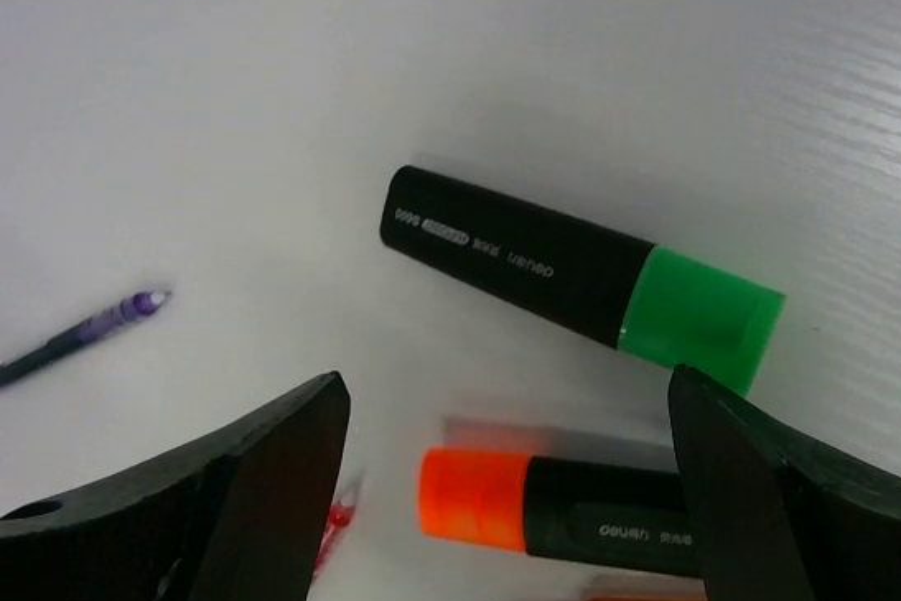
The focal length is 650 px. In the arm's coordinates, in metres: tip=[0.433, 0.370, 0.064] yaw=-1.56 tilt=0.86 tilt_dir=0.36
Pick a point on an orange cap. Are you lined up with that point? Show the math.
Orange cap: pixel (470, 496)
Going straight down, the gripper lands at: (549, 362)
Gap right in the picture ≈ -0.018 m
Gap up in the picture ≈ -0.034 m
Picture right, in the arm's axes = (cos(yaw), sin(yaw)) = (cos(-1.56), sin(-1.56)) = (0.011, -1.000)
Picture up, in the arm's axes = (-sin(yaw), cos(yaw)) = (1.000, 0.011)
Move = gap right × picture right + gap up × picture up = -0.018 × (0.011, -1.000) + (-0.034) × (1.000, 0.011) = (-0.034, 0.018) m
Target = tip + move = (0.433, 0.370) + (-0.034, 0.018) = (0.399, 0.388) m
Distance to move = √((-0.034)² + 0.018²) = 0.038 m
Lined up (within 0.02 m)? 0.038 ≥ 0.02, so no
